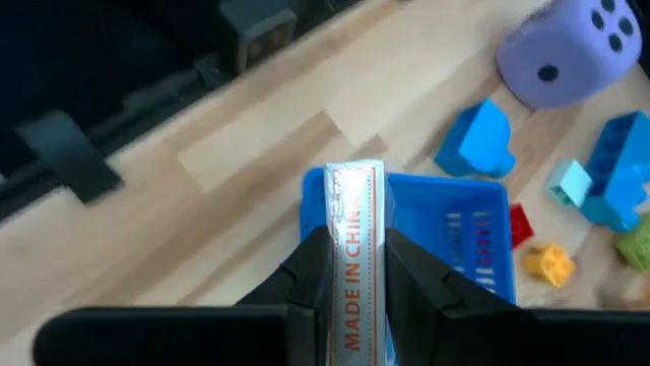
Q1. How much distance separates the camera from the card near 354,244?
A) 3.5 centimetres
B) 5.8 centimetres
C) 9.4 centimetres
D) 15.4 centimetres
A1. C

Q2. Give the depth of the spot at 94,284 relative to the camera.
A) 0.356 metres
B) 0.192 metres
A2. B

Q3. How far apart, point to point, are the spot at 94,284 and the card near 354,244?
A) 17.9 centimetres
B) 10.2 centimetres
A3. A

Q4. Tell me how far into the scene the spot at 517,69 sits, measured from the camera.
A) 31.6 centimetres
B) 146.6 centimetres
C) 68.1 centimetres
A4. A

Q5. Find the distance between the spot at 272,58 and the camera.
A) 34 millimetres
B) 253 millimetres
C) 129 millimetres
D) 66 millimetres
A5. B

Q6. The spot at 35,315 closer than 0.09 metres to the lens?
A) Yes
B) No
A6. B

